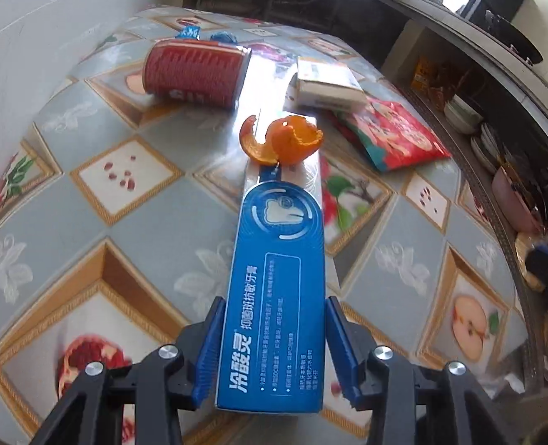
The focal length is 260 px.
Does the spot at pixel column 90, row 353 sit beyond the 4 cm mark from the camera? yep
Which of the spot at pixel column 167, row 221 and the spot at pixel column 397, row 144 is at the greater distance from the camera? spot at pixel column 397, row 144
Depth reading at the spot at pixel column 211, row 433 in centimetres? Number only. 9.3
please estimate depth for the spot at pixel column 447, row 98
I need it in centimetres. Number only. 83.8
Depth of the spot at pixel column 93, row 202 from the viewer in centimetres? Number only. 14.2
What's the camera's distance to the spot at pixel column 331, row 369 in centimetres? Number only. 12.8
